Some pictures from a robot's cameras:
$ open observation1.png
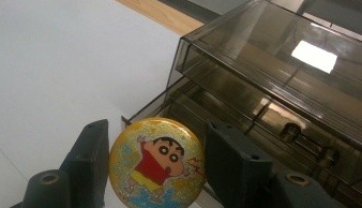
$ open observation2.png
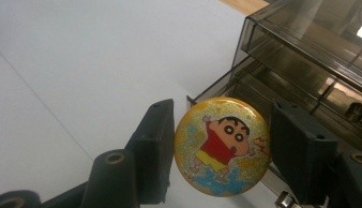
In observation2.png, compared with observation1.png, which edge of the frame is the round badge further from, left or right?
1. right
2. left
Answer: 2.
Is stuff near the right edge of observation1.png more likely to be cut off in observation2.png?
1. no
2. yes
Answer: 2.
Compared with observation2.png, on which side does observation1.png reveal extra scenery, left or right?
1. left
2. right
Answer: 2.
